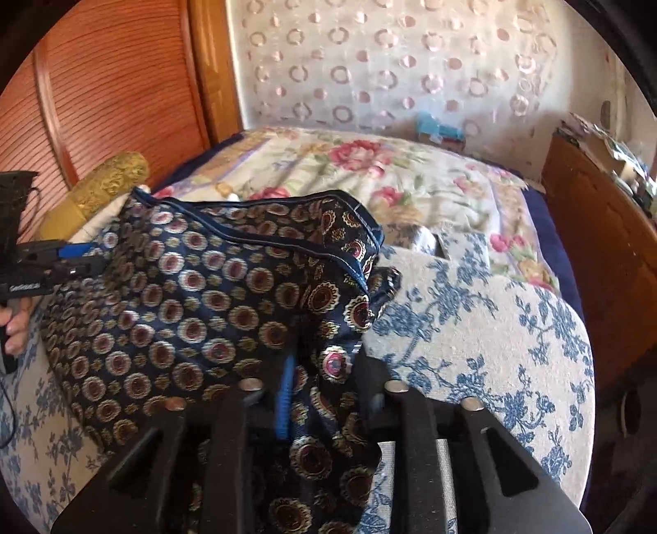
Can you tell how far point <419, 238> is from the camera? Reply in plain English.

Seen from the camera, point <419, 238> lies at a depth of 407 mm.

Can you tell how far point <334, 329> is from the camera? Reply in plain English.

Seen from the camera, point <334, 329> lies at a depth of 106 mm.

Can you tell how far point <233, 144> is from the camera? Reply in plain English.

Seen from the camera, point <233, 144> lies at a depth of 965 mm.

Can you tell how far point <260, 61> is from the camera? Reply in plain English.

Seen from the camera, point <260, 61> lies at a depth of 1381 mm.

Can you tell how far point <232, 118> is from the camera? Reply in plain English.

Seen from the camera, point <232, 118> lies at a depth of 1688 mm.

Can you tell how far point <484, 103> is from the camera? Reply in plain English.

Seen from the camera, point <484, 103> lies at a depth of 1093 mm.

